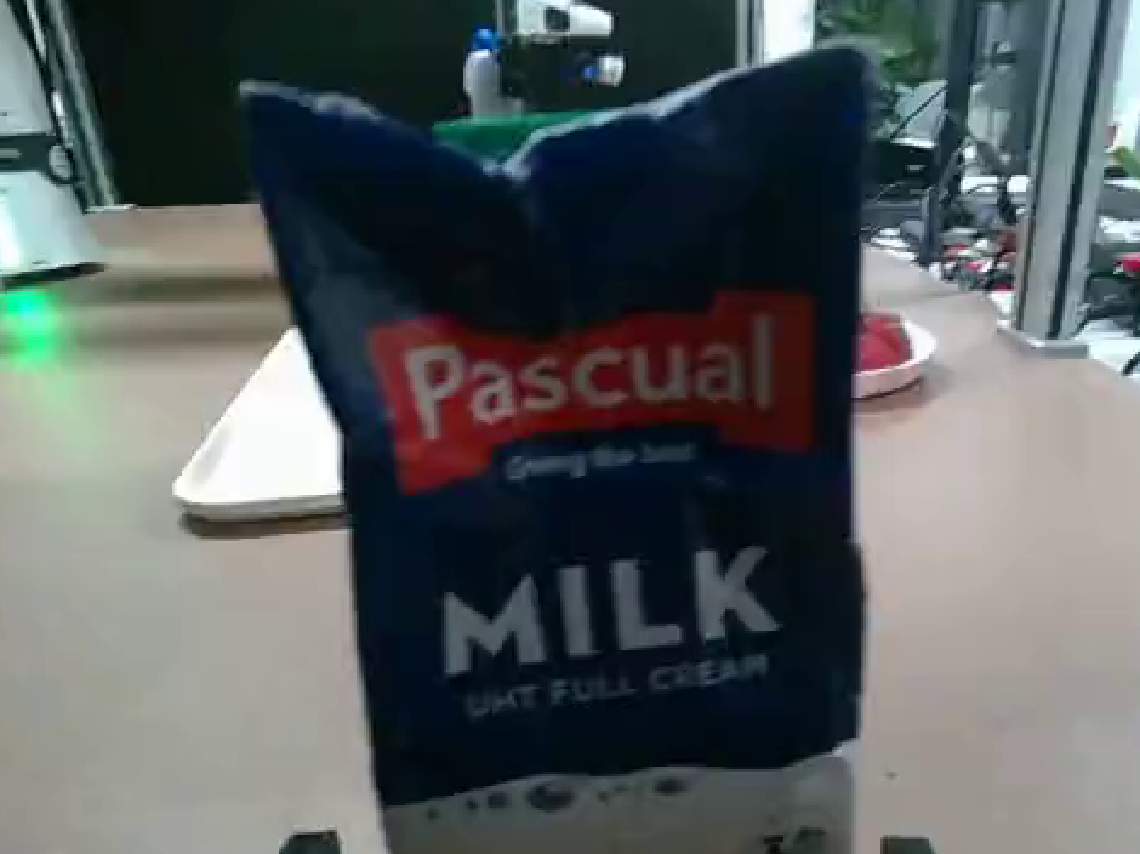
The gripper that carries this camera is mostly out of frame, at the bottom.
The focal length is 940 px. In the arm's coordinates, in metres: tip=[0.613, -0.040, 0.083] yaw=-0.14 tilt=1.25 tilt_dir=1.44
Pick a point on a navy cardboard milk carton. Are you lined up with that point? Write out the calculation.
Navy cardboard milk carton: pixel (593, 542)
Where the gripper would land if lowered straight down: (618, 847)
Error right in the picture ≈ 0.000 m
Error up in the picture ≈ -0.012 m, after correcting for the viewing angle (in raw pixels, the point is above the landing spot)
Picture right, in the arm's axes = (cos(yaw), sin(yaw)) = (cos(-0.14), sin(-0.14)) = (0.990, -0.140)
Picture up, in the arm's axes = (-sin(yaw), cos(yaw)) = (0.140, 0.990)
Move = error right × picture right + error up × picture up = 0.000 × (0.990, -0.140) + (-0.012) × (0.140, 0.990) = (-0.002, -0.012) m
Target = tip + move = (0.613, -0.040) + (-0.002, -0.012) = (0.611, -0.052) m
Distance to move = √((-0.002)² + (-0.012)²) = 0.012 m
Lined up (within 0.02 m)? 0.012 < 0.02, so yes
